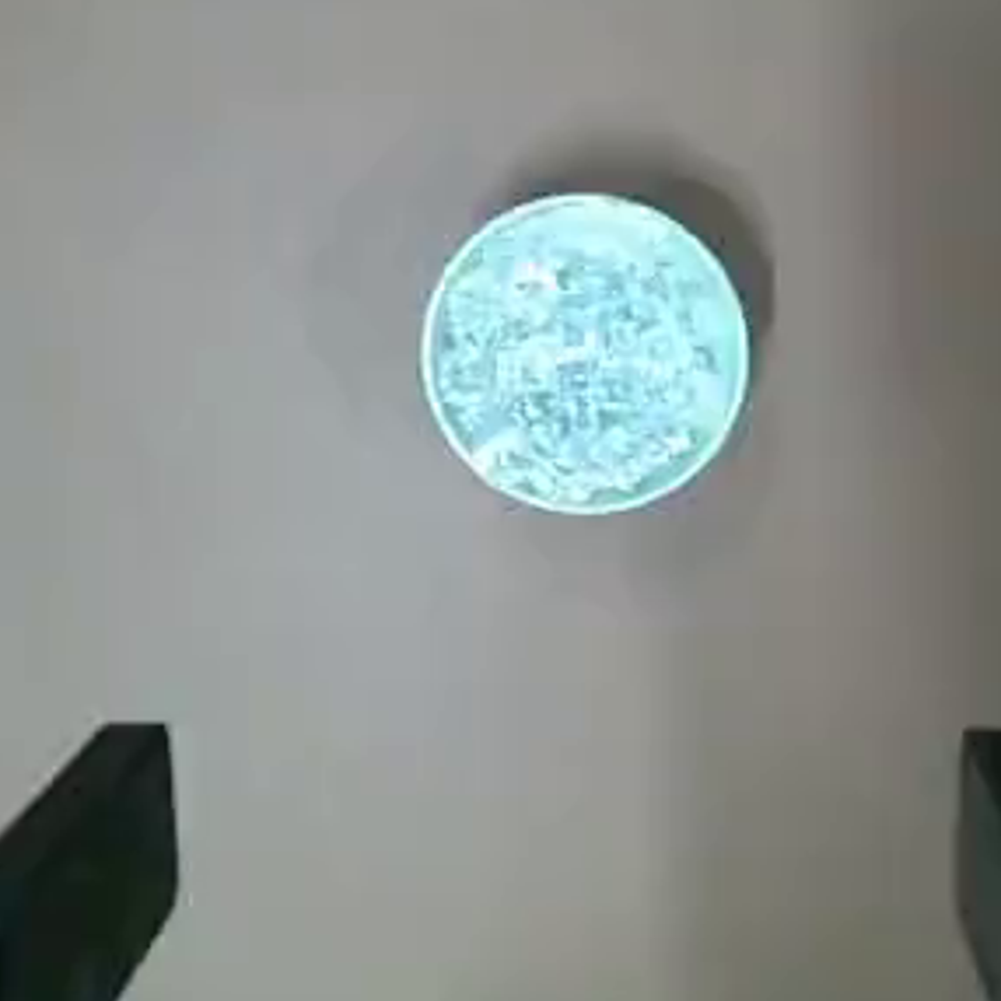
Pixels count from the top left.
Operator: Determine the physical width of the dish.
Options: 13.8 centimeters | 7.7 centimeters
Robot: 13.8 centimeters
Operator: What depth does the camera see the dish at?
Options: 58.2 centimeters | 37.0 centimeters
Robot: 58.2 centimeters
